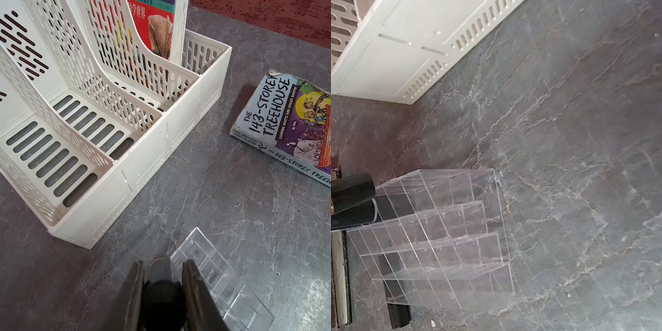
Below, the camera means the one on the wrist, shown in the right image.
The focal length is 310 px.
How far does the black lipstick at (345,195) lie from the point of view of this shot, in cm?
Around 20.0 centimetres
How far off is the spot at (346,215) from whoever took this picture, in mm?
Around 229 millimetres
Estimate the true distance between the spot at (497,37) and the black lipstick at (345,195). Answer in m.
Around 0.156 metres
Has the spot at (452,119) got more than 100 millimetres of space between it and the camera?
Yes
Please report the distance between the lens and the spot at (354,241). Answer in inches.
Around 16.9 inches
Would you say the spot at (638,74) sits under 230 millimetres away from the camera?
Yes
